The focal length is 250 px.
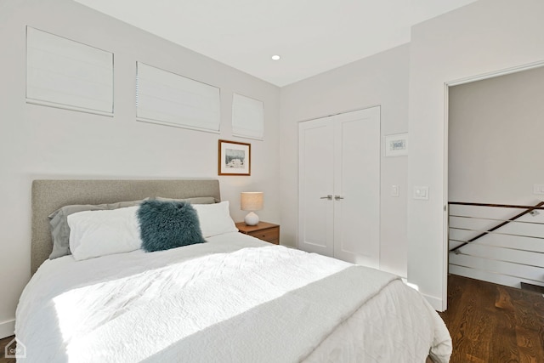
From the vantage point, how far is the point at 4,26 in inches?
74.2

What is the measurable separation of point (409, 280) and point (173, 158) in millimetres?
2861

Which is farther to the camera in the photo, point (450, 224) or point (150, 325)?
point (450, 224)

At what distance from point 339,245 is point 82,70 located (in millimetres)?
3460

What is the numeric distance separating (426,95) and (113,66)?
307 centimetres

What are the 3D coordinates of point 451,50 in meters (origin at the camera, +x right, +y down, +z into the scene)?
(1.66, -1.21, 2.28)

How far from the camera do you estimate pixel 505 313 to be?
228 cm

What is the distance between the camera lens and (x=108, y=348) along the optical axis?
2.65ft

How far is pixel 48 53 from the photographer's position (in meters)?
2.06

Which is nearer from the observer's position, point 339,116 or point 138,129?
point 138,129

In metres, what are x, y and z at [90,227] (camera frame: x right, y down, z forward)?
(-1.34, 0.34, 1.83)

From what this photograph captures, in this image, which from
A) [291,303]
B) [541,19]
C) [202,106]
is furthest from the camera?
[202,106]

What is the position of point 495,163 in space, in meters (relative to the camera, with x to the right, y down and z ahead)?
(2.93, -0.23, 3.25)

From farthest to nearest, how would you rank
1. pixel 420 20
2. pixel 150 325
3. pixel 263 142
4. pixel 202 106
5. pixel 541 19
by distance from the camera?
pixel 263 142 → pixel 202 106 → pixel 420 20 → pixel 541 19 → pixel 150 325

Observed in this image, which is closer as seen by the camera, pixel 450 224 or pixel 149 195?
pixel 149 195

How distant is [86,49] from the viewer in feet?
7.37

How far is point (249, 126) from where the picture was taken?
12.0ft

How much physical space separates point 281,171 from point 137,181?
2242 millimetres

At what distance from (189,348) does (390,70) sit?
10.8ft

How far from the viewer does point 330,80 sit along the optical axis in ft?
11.5

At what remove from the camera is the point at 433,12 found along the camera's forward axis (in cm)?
229

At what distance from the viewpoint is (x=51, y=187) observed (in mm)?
2027

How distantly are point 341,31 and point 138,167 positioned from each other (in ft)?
8.32
